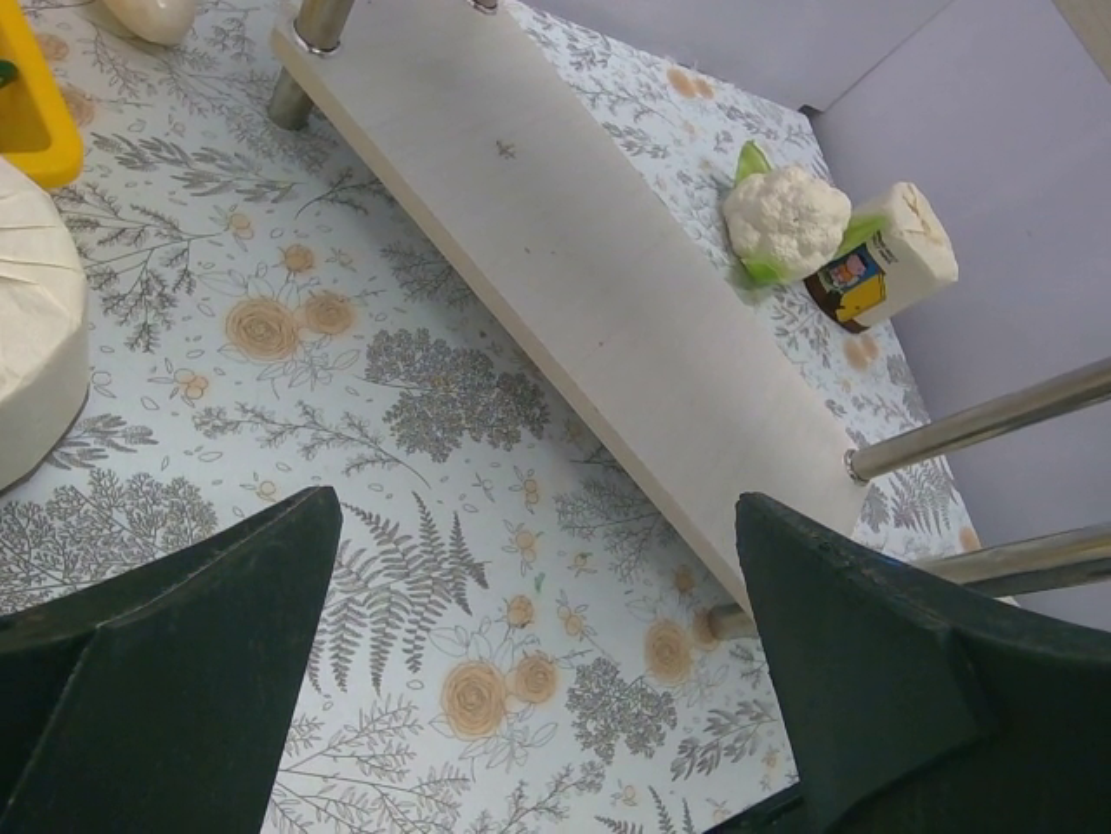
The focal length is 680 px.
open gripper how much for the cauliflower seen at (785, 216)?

4.2 inches

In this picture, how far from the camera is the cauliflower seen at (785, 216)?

24.9 inches

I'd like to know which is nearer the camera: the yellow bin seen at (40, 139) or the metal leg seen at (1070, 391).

the yellow bin

